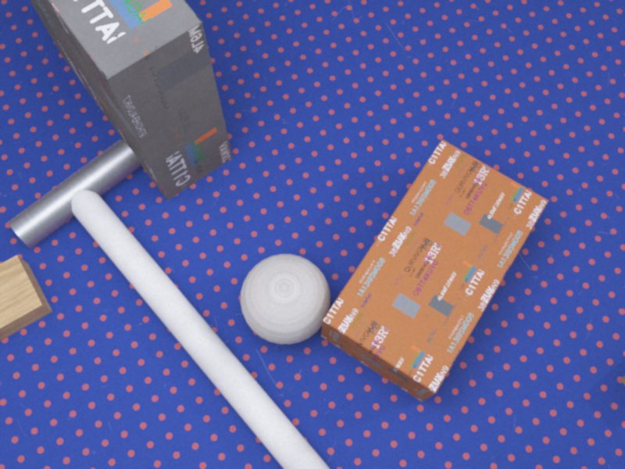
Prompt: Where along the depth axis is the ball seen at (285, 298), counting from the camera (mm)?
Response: 501

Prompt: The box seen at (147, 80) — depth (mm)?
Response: 437

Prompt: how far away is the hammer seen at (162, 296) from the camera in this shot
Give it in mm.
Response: 542

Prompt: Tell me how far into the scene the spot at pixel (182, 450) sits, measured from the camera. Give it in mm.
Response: 531

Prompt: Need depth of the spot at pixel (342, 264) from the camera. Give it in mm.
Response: 578

